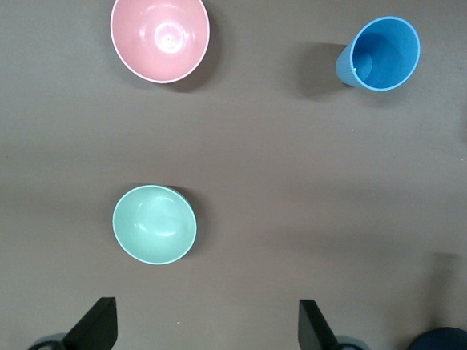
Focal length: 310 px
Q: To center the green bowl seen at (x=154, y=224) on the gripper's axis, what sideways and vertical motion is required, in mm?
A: It's 119 millimetres to the left and 39 millimetres down in the gripper's frame.
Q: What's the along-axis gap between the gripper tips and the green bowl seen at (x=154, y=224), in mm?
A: Estimated 380 millimetres.
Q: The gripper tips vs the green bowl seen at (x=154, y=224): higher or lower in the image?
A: The gripper tips are lower in the image.
